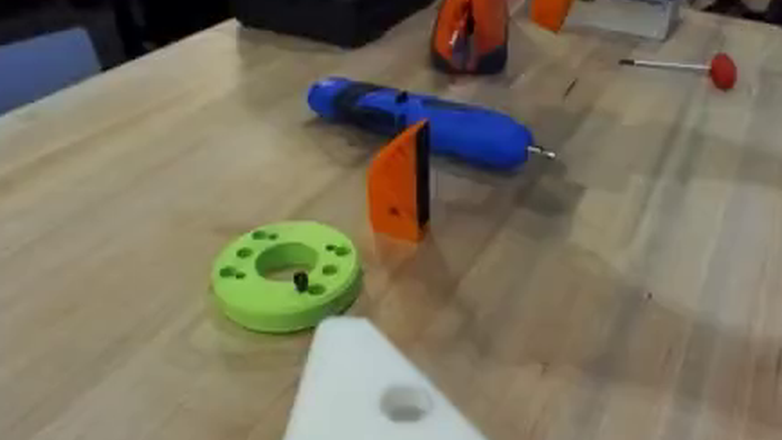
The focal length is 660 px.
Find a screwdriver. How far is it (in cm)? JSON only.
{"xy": [481, 137], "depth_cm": 51.8}
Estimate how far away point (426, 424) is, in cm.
12.8
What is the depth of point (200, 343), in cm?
37.6
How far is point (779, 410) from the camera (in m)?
0.362
